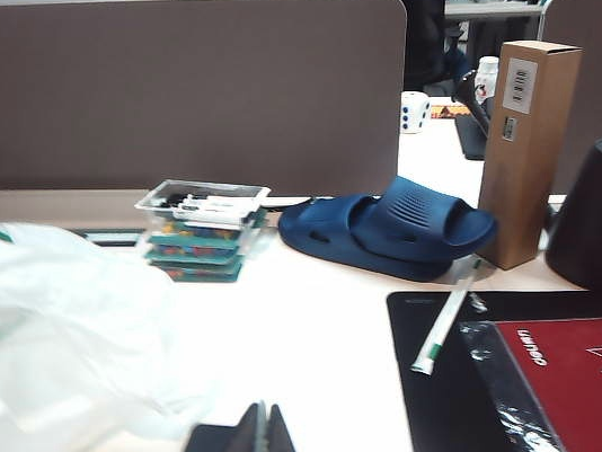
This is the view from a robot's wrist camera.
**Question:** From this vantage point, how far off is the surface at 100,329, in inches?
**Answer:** 18.6 in

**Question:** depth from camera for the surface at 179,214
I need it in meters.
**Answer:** 0.752 m

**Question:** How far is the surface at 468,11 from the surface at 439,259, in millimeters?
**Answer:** 3217 mm

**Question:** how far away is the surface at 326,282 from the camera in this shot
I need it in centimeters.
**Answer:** 70.0 cm

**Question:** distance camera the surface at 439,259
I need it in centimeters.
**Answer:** 66.2 cm

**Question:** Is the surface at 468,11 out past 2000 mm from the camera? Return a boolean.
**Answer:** true

